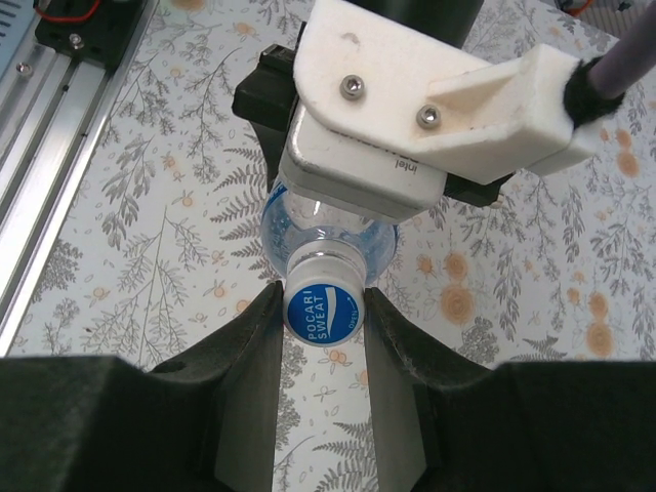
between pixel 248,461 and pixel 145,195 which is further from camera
pixel 145,195
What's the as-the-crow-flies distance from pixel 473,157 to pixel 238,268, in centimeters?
about 30.4 cm
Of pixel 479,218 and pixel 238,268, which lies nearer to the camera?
pixel 238,268
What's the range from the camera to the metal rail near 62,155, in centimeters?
about 35.0 cm
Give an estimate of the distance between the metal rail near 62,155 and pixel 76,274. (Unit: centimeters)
about 10.8 cm
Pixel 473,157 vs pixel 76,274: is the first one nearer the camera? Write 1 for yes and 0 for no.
1
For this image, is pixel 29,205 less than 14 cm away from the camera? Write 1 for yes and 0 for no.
0
